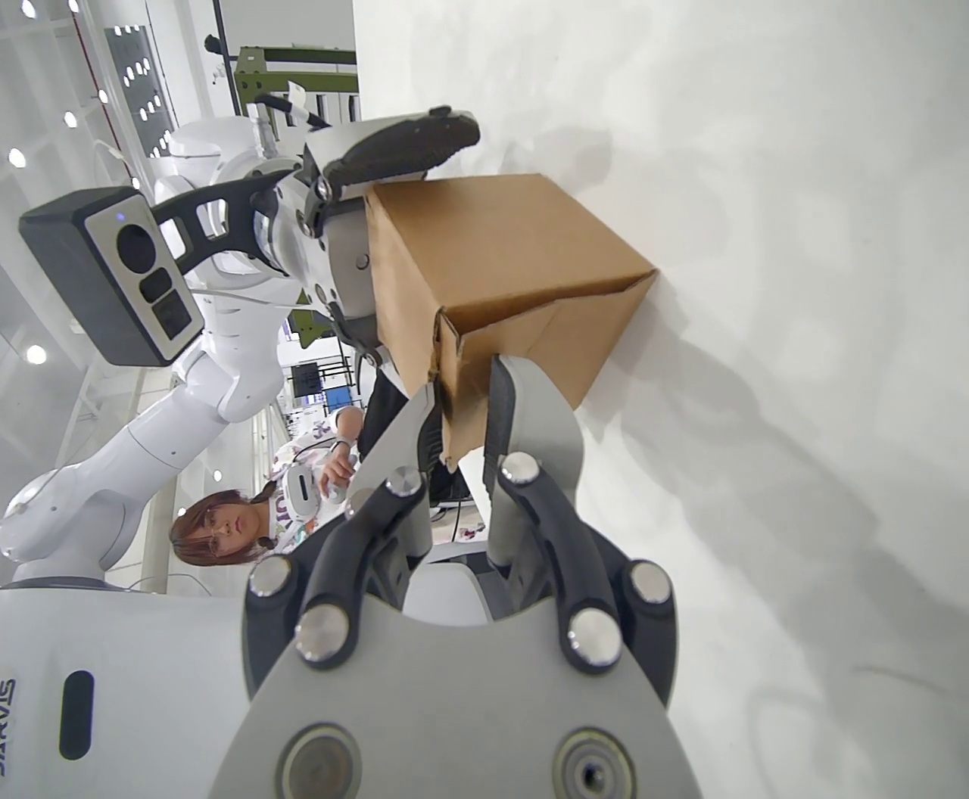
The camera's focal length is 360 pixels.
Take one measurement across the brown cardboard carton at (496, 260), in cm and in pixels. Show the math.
Physical size ≈ 10.0 cm
Edges: (456, 179), (562, 393)
Size in pixels = √((562 - 456)² + (393 - 179)²) = 239 px
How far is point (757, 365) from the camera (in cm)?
9.9
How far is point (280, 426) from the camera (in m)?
5.82
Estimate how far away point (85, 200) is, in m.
0.12
